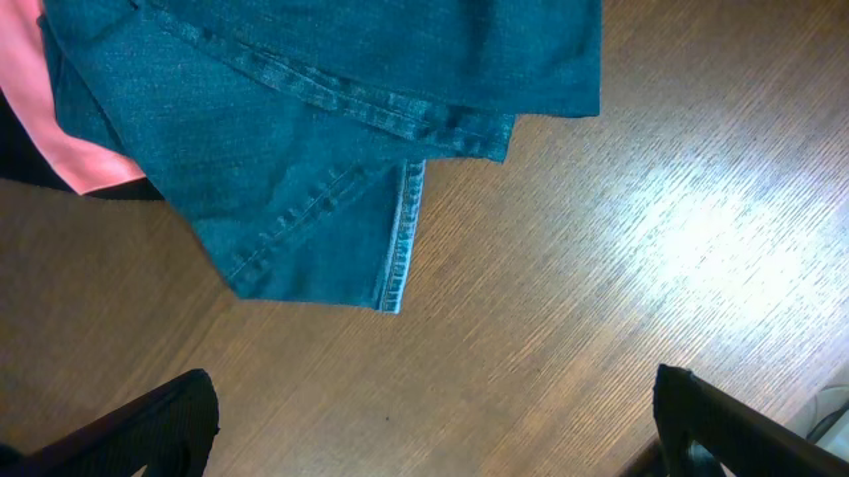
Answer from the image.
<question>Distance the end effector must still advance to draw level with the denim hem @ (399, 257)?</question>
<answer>0.182 m</answer>
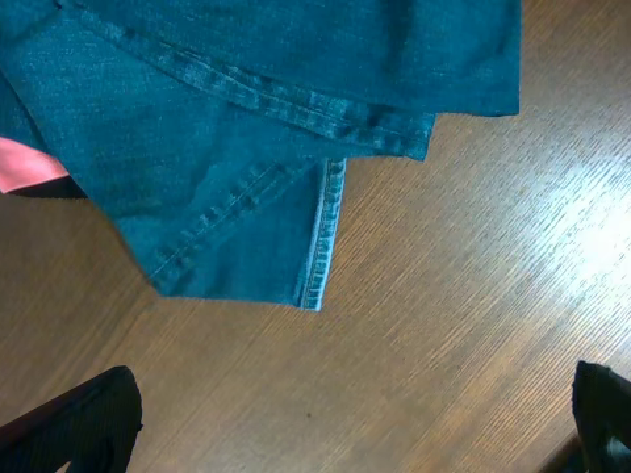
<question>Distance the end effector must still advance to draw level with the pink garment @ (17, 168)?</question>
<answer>0.158 m</answer>
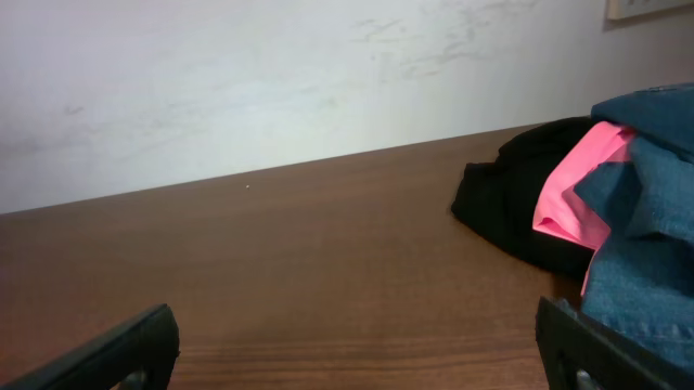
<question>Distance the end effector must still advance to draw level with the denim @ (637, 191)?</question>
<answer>0.166 m</answer>
